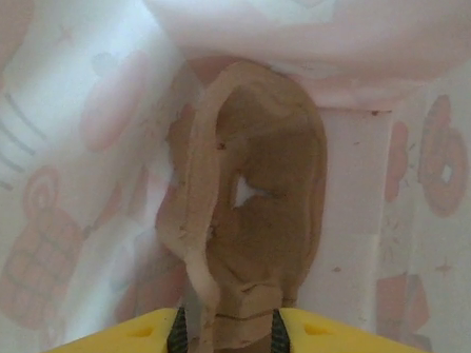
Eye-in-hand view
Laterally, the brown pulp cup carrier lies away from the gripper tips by 0.029 metres right.
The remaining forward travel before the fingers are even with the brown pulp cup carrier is 0.135 metres.
